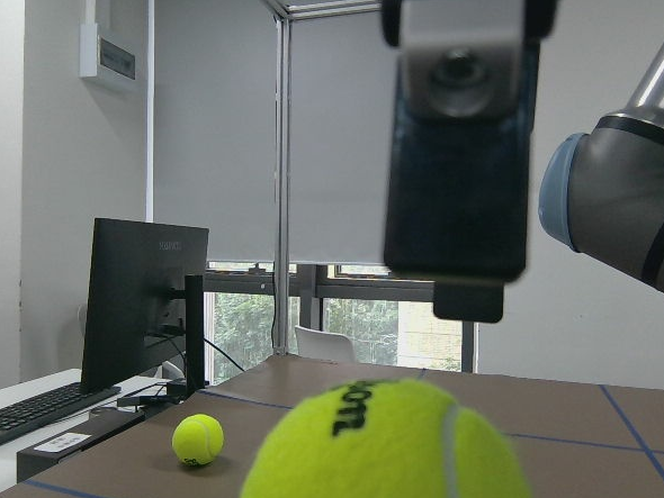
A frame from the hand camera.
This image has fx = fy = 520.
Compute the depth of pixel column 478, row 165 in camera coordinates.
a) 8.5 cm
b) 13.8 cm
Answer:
a
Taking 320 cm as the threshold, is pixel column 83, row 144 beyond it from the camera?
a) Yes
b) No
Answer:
b
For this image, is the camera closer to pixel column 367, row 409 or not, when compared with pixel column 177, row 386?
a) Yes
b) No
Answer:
a
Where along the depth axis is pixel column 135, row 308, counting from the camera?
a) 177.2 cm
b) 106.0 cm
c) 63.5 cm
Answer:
b
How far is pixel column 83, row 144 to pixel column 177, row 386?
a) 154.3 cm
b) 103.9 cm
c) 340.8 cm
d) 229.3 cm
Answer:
a
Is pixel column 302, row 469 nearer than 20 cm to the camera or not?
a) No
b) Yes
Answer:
b
